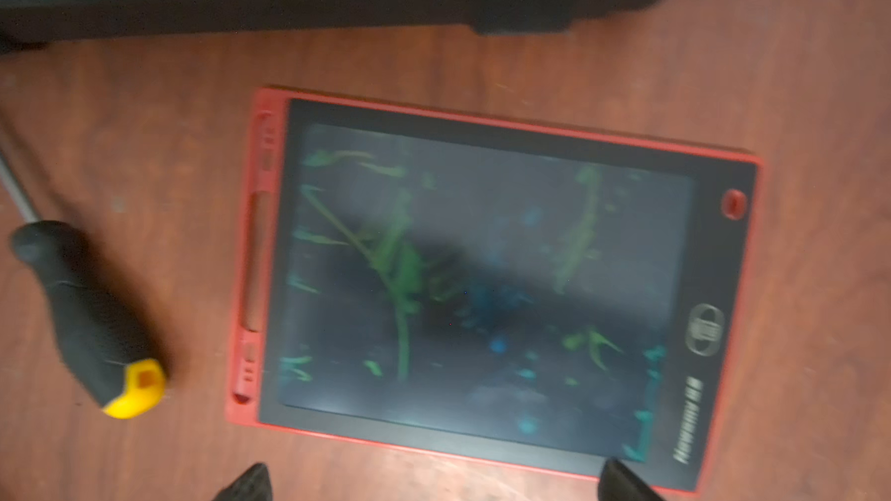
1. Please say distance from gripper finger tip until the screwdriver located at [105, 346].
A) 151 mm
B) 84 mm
A)
